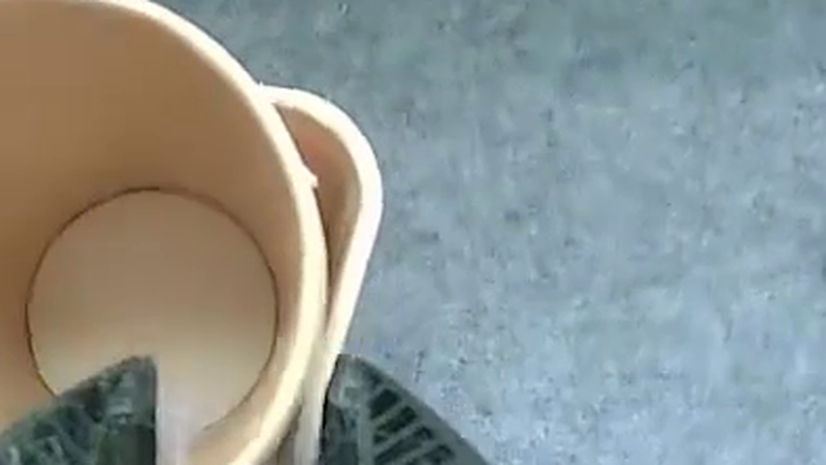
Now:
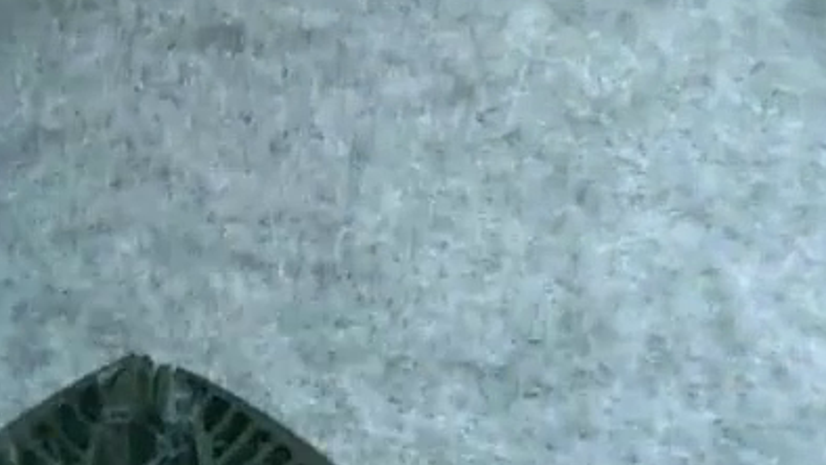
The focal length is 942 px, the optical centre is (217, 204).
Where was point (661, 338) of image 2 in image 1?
out of view
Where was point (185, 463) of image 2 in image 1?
on the gripper
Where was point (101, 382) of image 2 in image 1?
on the gripper
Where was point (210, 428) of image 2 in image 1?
on the gripper
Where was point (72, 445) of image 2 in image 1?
on the gripper
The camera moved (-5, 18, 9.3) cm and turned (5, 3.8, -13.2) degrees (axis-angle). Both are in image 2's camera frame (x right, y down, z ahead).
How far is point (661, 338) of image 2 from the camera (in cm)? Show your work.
In image 1: out of view, so can't triangulate
Depth by eye ≈ 15.6 cm
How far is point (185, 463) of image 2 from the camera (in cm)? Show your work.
In image 1: it moves with the camera, so can't triangulate
Depth by eye ≈ 11.4 cm
